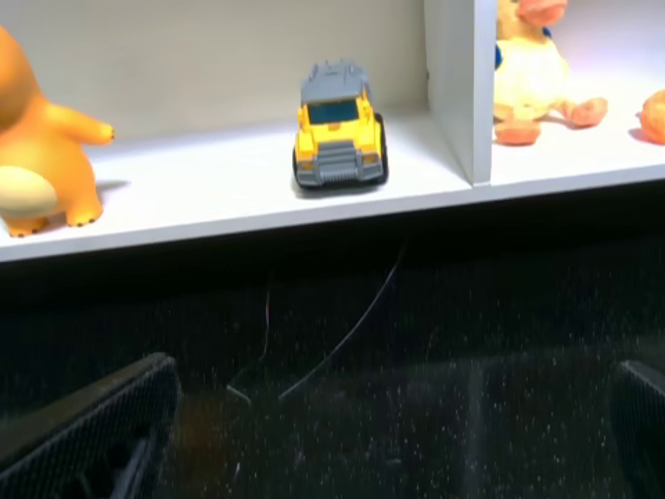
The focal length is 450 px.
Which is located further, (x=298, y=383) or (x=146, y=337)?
(x=146, y=337)

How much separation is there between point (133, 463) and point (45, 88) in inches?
18.75

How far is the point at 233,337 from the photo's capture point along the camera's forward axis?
0.350m

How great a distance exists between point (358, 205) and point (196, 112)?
25.5 cm

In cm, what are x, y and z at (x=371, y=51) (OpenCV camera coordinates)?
(3.8, -18.9, 42.7)

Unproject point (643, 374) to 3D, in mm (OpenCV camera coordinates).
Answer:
(61, 24, 83)

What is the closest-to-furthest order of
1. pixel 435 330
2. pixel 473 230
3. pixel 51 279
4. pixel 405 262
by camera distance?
pixel 435 330 < pixel 405 262 < pixel 473 230 < pixel 51 279

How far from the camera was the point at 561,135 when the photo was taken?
1.099 ft

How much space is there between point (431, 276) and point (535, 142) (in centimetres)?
13.4

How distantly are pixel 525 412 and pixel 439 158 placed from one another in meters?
0.185

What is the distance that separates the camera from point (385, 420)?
10.46 inches

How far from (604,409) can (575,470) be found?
46 mm

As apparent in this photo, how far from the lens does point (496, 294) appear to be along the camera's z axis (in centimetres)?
34.5

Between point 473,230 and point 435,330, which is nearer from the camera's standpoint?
point 435,330

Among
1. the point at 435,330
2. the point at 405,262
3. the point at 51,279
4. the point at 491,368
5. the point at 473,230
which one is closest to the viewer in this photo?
the point at 491,368

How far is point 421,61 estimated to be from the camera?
428mm

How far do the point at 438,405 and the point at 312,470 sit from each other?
3.25 inches

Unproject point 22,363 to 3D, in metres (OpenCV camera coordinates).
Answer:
(-0.238, 0.088, 0.362)

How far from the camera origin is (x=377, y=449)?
0.251 meters

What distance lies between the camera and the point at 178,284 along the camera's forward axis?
0.423 m

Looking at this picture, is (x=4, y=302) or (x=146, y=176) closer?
(x=146, y=176)

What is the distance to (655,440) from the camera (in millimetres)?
75

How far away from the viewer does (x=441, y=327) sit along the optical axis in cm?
32.3
